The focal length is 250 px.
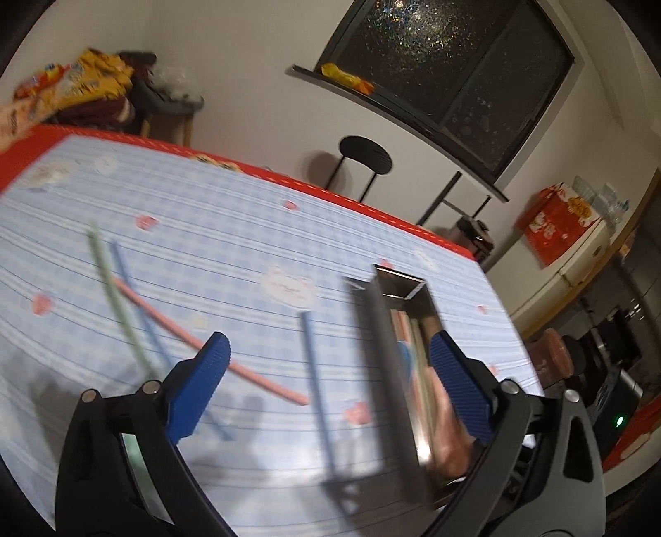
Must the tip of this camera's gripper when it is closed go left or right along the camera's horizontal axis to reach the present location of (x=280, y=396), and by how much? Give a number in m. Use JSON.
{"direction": "left", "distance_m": 0.042}

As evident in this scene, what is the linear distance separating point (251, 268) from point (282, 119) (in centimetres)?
97.7

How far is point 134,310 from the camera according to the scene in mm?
173

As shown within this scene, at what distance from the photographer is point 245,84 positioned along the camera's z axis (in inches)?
33.14

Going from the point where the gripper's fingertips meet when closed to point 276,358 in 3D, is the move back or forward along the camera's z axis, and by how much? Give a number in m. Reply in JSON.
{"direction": "forward", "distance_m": 0.085}

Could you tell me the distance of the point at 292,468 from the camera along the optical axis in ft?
0.491

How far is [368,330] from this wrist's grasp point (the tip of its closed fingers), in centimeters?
17.3

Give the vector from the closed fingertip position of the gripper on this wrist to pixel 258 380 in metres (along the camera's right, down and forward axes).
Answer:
(-0.059, 0.060, 0.058)

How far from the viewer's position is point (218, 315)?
0.712 feet

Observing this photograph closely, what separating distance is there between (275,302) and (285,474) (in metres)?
0.170

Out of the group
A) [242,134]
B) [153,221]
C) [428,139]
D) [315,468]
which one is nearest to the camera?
[315,468]

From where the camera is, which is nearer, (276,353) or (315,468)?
(315,468)

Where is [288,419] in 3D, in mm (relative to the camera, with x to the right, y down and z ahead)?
(-35, 127, 180)

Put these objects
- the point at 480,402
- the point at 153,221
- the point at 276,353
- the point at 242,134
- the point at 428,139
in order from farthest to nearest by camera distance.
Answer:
1. the point at 428,139
2. the point at 242,134
3. the point at 153,221
4. the point at 276,353
5. the point at 480,402

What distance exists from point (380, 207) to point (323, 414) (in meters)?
1.337

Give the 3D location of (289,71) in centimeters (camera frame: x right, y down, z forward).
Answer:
(-17.4, -81.7, 83.9)

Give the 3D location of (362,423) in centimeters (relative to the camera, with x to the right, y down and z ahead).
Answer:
(2.9, 14.8, 20.4)

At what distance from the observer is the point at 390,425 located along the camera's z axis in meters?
0.213

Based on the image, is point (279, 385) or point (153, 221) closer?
point (279, 385)

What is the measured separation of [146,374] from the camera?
0.146 m

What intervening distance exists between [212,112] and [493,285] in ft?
6.960

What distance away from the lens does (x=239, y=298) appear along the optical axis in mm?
242

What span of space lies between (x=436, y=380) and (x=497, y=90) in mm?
1668

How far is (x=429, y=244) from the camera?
0.564m

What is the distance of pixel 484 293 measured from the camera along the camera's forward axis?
53.9 cm

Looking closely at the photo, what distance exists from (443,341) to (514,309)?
6.145ft

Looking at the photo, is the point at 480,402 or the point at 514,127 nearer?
the point at 480,402
